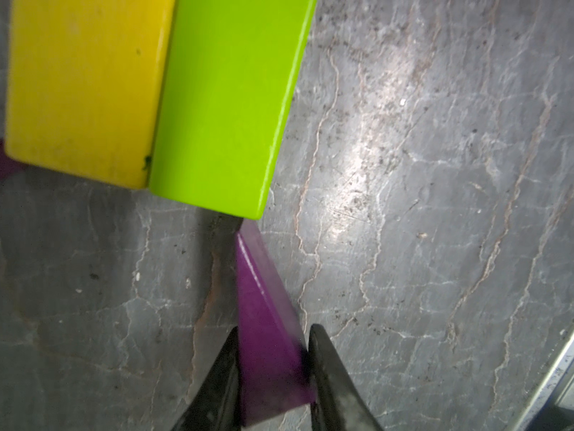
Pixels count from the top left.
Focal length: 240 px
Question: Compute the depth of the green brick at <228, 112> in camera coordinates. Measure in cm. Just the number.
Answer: 5.4

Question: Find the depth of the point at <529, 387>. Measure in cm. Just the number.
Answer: 14.1

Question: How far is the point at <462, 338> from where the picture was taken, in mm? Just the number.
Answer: 124

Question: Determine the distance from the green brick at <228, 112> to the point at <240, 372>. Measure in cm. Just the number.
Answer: 7.1

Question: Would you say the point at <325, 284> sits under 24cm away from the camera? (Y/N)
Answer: Y

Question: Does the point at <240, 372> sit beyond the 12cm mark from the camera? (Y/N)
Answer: N

